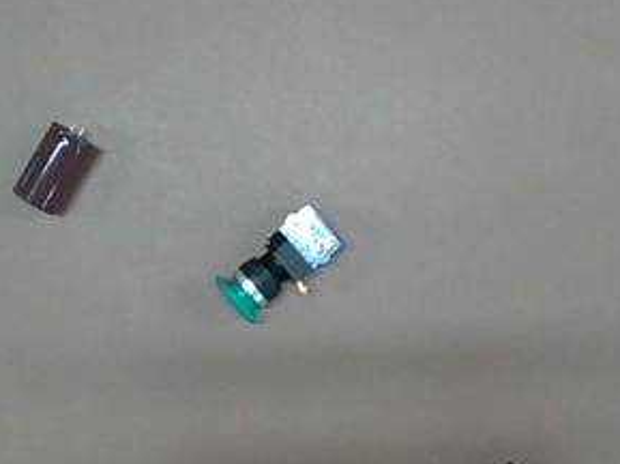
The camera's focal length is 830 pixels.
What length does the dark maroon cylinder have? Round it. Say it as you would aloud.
six centimetres

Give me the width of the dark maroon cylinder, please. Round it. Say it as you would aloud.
three centimetres

